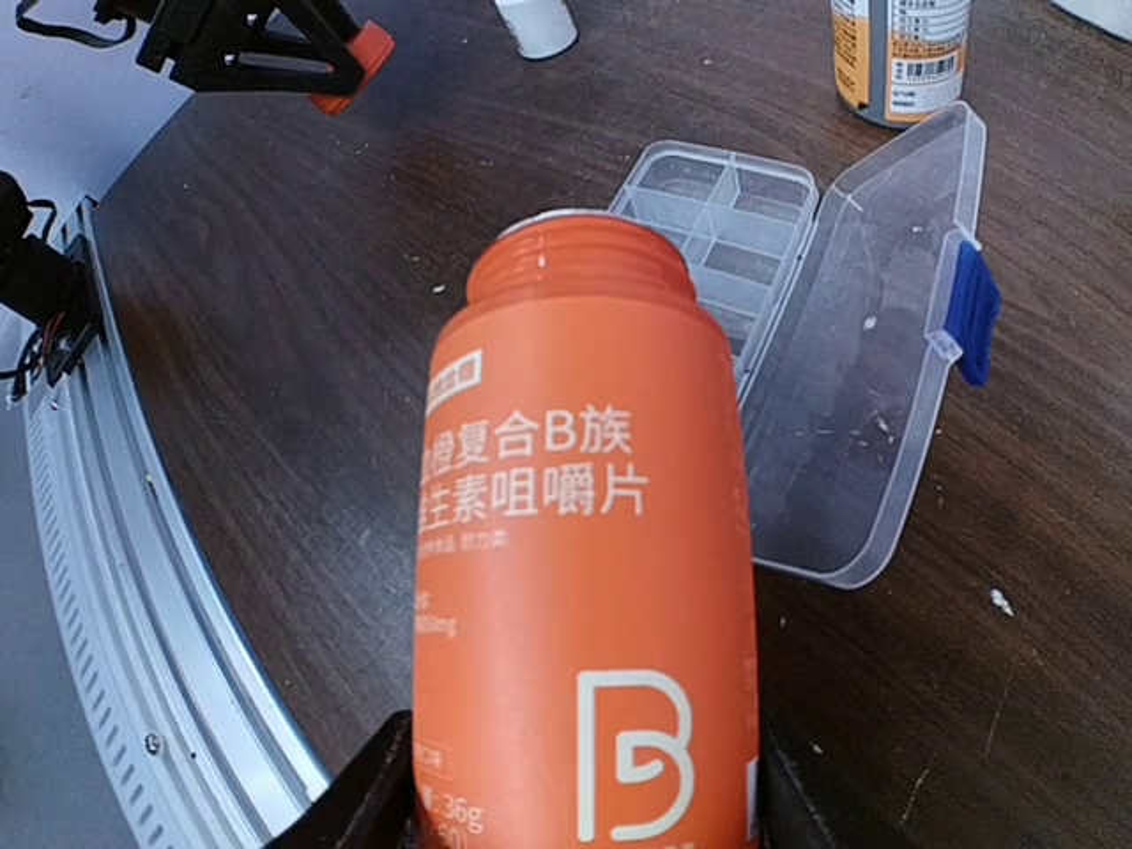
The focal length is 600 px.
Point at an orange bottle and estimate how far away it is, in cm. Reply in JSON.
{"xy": [588, 685], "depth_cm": 6.4}
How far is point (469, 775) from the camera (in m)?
0.064
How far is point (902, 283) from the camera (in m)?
0.123
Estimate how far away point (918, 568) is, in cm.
14.1
